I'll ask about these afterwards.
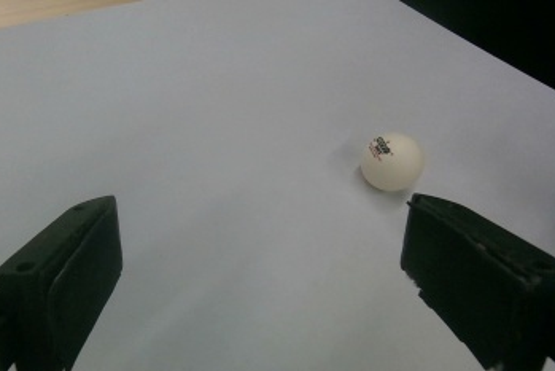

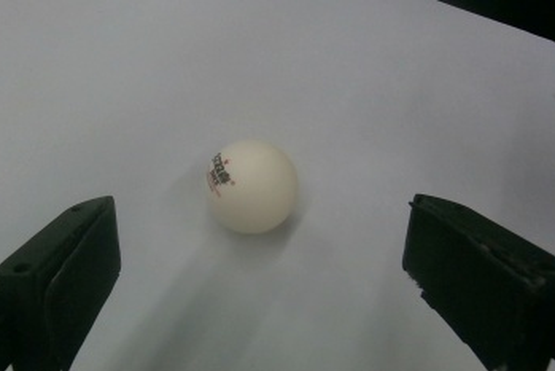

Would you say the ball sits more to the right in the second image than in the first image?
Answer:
No
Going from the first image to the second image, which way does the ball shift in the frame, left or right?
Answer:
Left
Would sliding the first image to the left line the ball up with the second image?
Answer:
Yes
